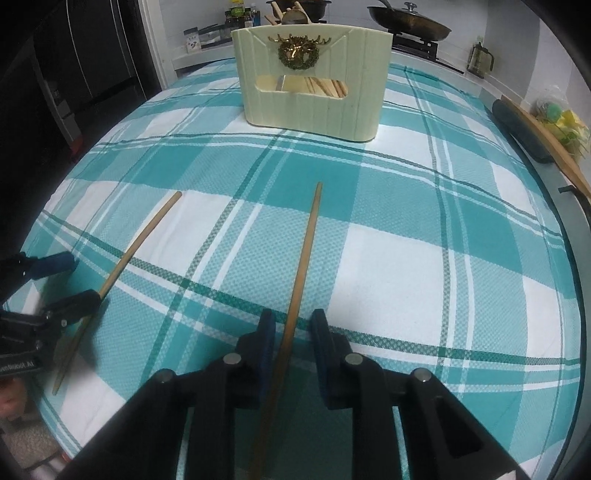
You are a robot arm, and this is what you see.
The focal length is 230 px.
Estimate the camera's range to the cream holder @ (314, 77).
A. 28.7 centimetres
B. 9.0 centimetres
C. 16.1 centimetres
C
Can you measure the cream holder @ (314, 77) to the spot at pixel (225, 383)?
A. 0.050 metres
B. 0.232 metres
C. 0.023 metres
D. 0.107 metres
B
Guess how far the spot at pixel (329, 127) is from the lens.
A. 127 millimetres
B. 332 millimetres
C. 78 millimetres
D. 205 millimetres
D
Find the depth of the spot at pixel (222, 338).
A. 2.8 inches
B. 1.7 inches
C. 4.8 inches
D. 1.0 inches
C
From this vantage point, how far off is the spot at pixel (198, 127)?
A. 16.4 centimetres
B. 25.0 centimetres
B
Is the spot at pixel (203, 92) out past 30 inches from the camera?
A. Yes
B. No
B
